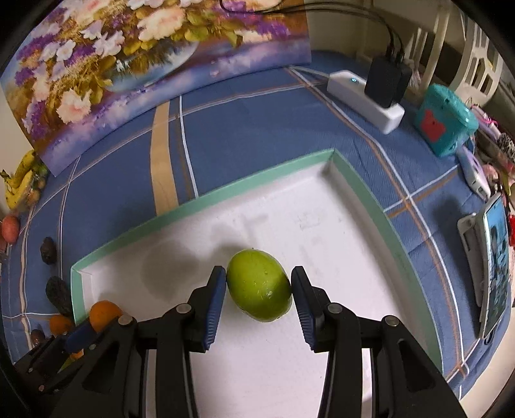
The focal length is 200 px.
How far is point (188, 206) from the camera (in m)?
0.145
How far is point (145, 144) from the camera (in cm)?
21.3
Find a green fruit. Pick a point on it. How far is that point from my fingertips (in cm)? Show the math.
Where the fingertips would meet: at (258, 275), depth: about 12.9 cm
Green fruit: at (259, 285), depth: about 10.5 cm
Ahead = object depth - fingertip depth = 10.5 - 12.9 = -2.4 cm
Right of the fingertips: about 0.0 cm
Down from the fingertips: about -0.1 cm
Straight-line distance = sqrt(ahead^2 + right^2 + down^2) = sqrt((-2.4)^2 + 0.0^2 + (-0.1)^2) = 2.4 cm
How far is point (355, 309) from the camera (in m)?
0.124
